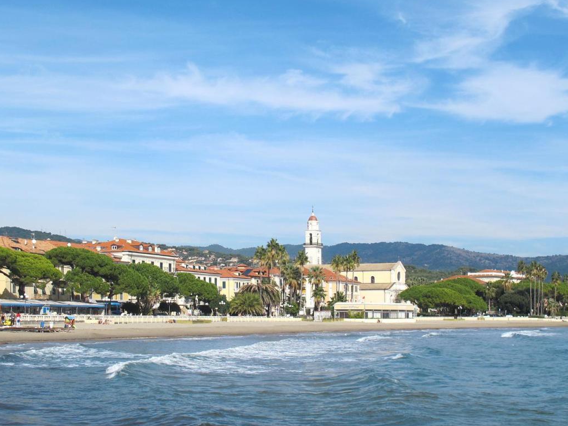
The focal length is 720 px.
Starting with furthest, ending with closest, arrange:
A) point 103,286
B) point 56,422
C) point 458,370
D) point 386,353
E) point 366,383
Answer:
point 103,286 > point 386,353 > point 458,370 > point 366,383 > point 56,422

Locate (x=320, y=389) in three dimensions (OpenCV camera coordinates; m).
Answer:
(1.45, 7.02, 28.41)

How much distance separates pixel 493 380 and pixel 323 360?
1068cm

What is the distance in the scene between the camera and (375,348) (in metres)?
53.9

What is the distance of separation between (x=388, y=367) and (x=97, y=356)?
16185 millimetres

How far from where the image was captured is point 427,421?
22.0 meters

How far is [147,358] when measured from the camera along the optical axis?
1546 inches

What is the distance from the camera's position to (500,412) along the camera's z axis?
2379 cm

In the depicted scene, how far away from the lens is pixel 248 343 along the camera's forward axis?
183 ft

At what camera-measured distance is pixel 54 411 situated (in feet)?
71.7

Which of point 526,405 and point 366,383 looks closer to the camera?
point 526,405

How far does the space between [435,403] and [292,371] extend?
33.7 ft

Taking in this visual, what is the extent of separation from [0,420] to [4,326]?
1478 inches

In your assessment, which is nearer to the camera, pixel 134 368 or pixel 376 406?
pixel 376 406

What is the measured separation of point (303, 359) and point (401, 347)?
670 inches

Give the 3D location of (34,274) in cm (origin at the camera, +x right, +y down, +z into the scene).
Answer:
(-2522, 618, 7212)

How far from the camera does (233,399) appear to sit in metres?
25.2

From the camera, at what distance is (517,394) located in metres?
28.6

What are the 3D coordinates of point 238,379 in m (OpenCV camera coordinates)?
(-2.01, 7.29, 31.37)

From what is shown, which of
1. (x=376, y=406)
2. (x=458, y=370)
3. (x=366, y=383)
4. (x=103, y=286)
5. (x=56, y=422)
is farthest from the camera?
(x=103, y=286)

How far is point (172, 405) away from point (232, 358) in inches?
693

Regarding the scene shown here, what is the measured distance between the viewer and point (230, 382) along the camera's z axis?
30.2m

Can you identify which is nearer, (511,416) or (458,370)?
(511,416)
